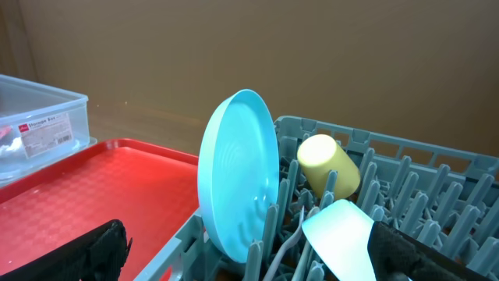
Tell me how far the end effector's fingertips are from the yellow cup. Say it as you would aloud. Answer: twenty-six centimetres
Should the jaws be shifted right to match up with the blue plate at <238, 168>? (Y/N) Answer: N
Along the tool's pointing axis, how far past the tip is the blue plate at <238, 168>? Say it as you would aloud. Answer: nineteen centimetres
